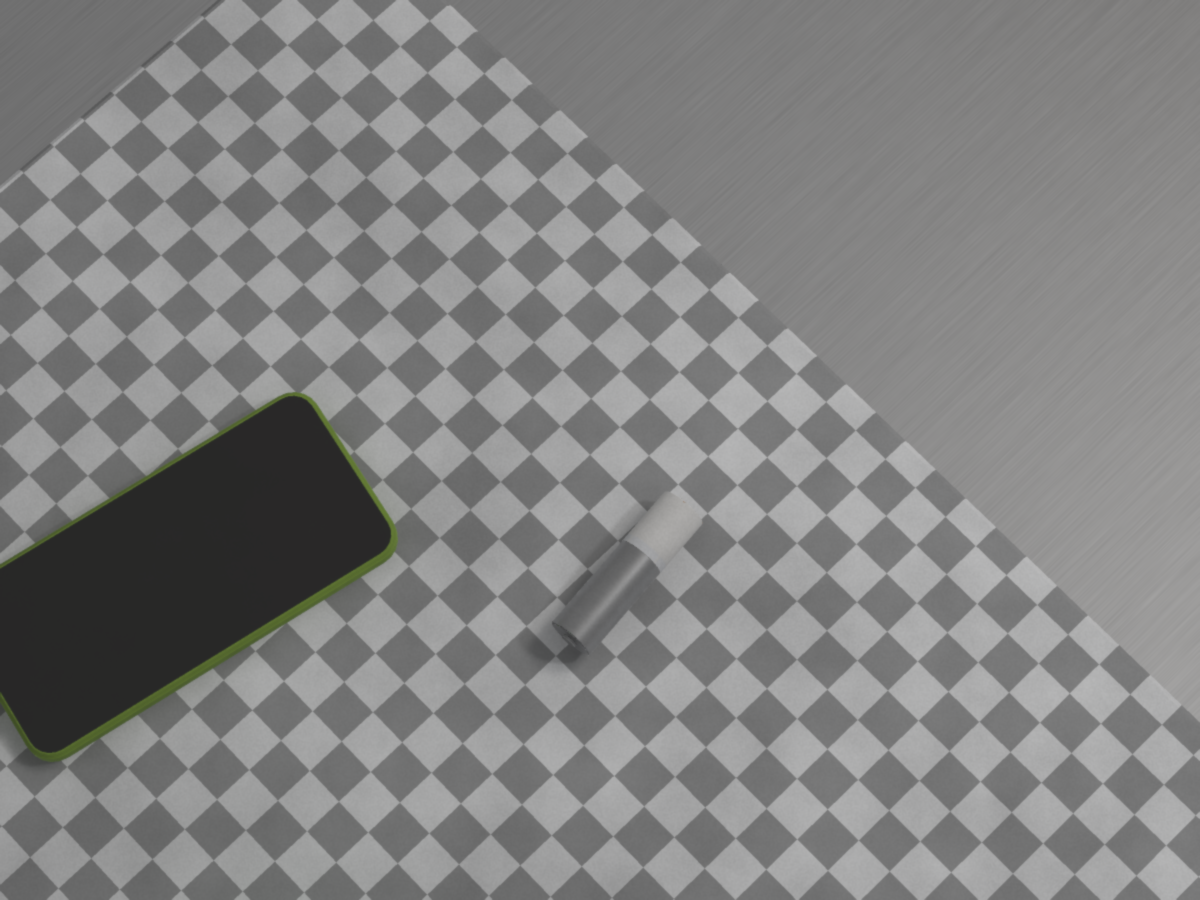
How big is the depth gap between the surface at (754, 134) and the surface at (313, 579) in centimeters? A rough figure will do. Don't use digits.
Ninety-three centimetres.
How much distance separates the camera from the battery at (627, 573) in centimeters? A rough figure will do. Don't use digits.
One hundred nine centimetres.
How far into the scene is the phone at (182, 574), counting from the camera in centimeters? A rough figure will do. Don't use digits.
One hundred ten centimetres.
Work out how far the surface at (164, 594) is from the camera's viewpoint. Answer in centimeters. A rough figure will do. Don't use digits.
One hundred ten centimetres.
